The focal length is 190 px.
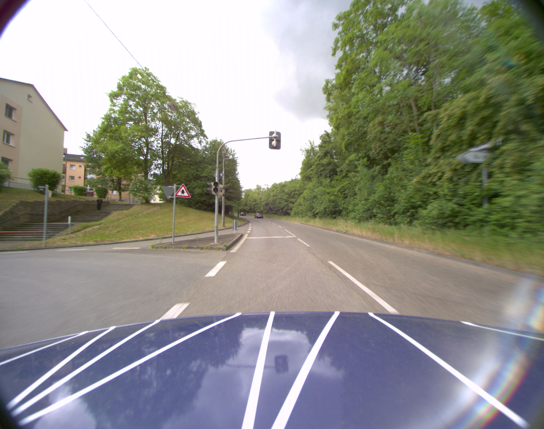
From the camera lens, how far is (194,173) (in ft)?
111

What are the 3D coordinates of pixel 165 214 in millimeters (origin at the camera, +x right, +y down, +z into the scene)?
(-13663, -307, 24303)

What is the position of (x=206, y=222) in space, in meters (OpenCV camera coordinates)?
(-8.55, 0.83, 24.67)

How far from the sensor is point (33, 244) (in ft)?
40.8

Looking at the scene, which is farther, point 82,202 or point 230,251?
point 82,202

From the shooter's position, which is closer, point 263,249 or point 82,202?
point 263,249

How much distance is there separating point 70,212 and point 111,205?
6.89 m

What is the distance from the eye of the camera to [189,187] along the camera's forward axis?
106 feet

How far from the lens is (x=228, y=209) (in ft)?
129

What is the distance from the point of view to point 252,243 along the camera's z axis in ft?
36.6

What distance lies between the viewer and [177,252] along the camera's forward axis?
9.18 metres

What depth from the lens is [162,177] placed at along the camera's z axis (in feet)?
102

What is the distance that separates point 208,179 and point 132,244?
21161 mm

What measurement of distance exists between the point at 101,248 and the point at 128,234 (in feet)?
15.0

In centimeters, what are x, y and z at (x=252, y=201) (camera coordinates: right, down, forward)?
(-839, -590, 7646)

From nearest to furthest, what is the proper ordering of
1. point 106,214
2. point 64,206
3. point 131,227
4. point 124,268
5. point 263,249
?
point 124,268 < point 263,249 < point 131,227 < point 64,206 < point 106,214

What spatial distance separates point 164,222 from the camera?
20.7 meters

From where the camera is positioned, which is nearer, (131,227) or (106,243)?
(106,243)

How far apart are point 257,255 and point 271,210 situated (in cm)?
5053

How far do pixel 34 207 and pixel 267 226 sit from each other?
2107 cm

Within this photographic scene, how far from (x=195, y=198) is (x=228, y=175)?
23.7 feet

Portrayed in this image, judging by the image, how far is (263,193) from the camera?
70.3 meters

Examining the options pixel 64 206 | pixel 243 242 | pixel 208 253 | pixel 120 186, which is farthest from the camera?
pixel 120 186
